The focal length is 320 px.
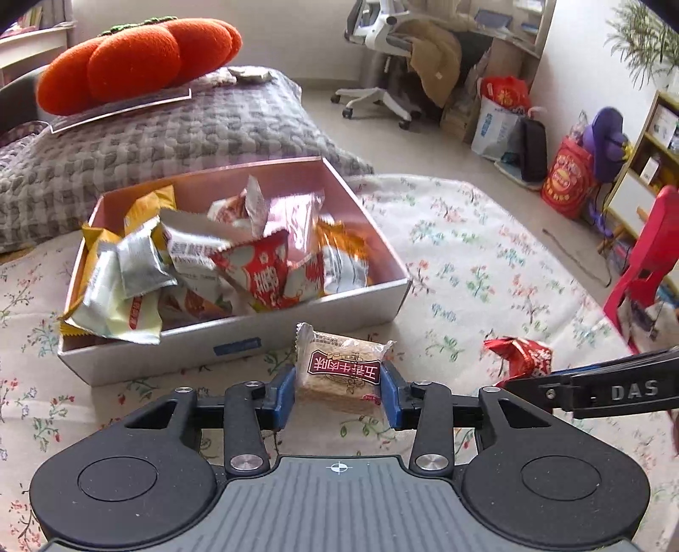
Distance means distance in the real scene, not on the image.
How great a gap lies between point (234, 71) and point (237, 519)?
64.9 cm

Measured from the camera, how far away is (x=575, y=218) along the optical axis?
121.8 cm

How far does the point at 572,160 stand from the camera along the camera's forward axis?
41.78 inches

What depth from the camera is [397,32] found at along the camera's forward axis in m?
1.170

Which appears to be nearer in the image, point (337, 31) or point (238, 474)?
point (238, 474)

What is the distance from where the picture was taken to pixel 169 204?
256mm

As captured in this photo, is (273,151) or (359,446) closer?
(359,446)

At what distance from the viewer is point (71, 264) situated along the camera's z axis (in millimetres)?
237

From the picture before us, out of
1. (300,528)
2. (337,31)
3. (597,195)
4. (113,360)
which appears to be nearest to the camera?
(300,528)

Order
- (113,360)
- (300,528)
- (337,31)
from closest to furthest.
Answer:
1. (300,528)
2. (113,360)
3. (337,31)

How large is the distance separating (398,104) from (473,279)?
1669mm

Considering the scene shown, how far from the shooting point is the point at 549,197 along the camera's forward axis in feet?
4.055

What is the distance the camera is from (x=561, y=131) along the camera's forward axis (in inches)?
47.36

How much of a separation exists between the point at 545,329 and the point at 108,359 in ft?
1.232

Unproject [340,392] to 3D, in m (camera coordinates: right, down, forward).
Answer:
(0.000, 0.046, 0.142)

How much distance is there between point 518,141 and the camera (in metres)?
1.337

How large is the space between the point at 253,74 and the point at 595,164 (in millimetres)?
1399

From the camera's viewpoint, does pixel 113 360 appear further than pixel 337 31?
No

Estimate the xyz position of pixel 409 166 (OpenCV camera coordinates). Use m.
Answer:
(0.290, -0.532, 1.237)

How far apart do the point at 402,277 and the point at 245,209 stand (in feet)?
0.427

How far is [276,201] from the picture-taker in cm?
25.4

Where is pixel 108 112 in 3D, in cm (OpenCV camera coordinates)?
(-33.8, -26.4, 31.1)

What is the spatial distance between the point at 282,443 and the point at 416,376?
106mm
